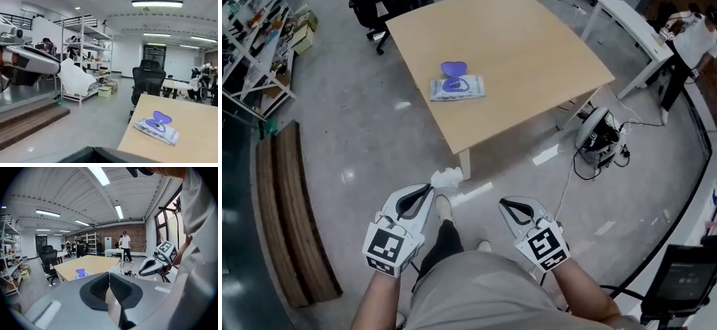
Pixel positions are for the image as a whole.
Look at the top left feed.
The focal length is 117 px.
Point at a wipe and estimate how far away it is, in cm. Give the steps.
Location: (76, 78)
Opposite edges: (64, 91), (81, 69)
Size in pixels = sqrt((81 - 64)^2 + (91 - 69)^2) = 28 px
Actual size: about 4.9 cm
Distance = focal length * actual size / size in pixels = 117 * 4.9 / 28 = 20.5 cm
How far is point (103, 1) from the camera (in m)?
3.197
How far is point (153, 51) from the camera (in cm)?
569.1
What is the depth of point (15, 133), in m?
1.448
